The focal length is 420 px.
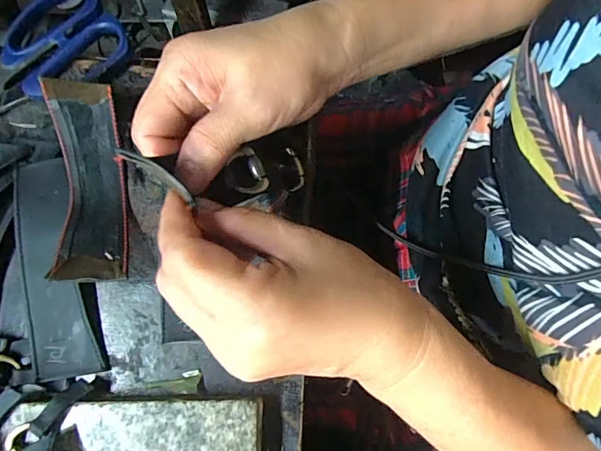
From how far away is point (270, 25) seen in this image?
201mm

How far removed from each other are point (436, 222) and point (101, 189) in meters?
0.232

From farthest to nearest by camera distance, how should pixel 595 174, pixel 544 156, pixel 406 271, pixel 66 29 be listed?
pixel 406 271 > pixel 66 29 > pixel 544 156 > pixel 595 174

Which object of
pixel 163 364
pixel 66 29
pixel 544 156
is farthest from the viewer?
pixel 66 29

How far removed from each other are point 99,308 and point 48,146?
116mm

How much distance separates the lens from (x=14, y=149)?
0.915 feet

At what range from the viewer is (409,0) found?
0.229 meters

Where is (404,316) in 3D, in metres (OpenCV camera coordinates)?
(0.044, 0.039, 0.176)

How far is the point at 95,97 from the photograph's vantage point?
0.267 meters

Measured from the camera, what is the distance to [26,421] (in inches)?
9.12

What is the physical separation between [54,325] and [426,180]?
0.274m

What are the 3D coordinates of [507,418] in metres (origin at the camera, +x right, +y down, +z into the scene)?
(0.094, 0.088, 0.187)

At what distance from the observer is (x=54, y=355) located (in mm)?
250

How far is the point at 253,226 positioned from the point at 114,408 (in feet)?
0.460

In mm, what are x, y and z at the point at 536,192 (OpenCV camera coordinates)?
(127, -17, 225)

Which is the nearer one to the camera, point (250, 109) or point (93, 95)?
point (250, 109)

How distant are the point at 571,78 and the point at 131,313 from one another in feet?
0.890

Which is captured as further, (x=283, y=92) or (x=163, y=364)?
(x=163, y=364)

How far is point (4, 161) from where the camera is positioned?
10.77 inches

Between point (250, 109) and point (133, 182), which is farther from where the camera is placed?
point (133, 182)

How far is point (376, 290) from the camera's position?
0.171m

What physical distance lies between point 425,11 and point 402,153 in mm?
169

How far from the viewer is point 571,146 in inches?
7.76
